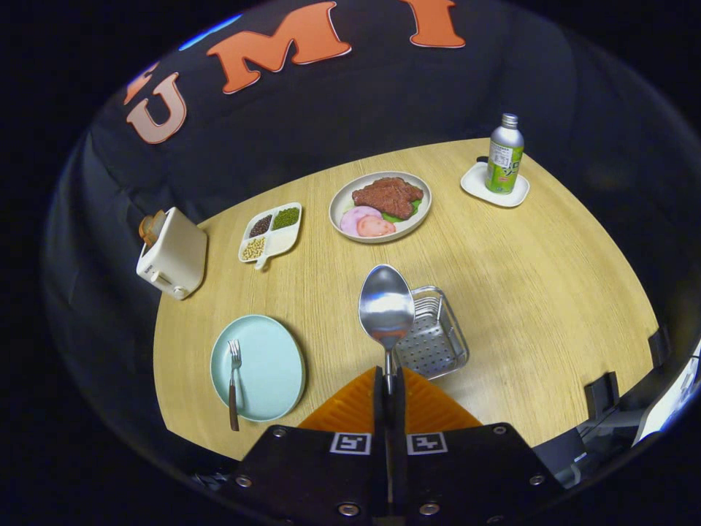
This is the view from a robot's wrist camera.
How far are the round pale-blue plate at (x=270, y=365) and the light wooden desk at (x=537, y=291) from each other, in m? 0.441 meters
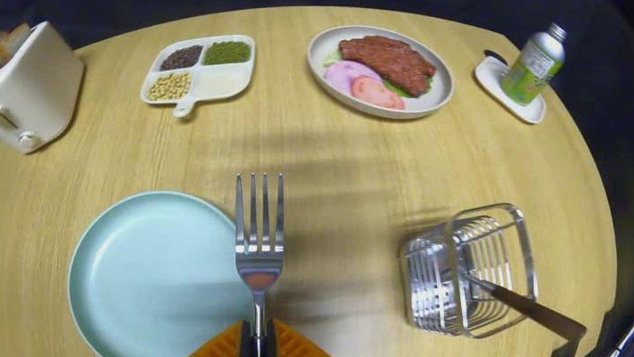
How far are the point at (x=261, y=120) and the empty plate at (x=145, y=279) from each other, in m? 0.249 meters
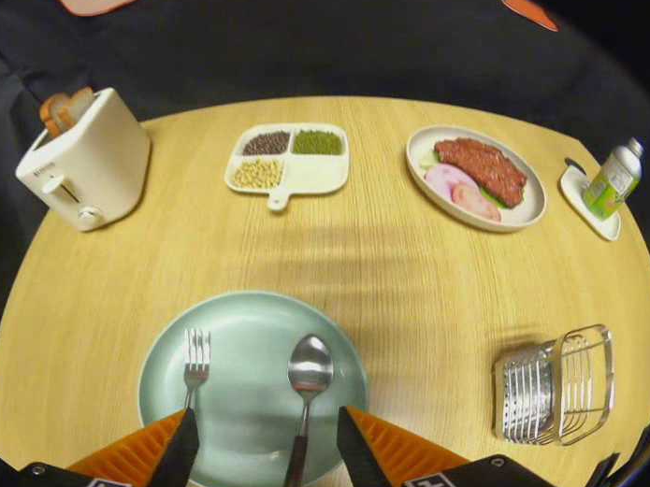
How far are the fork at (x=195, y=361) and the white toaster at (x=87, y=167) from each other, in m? 0.303 meters
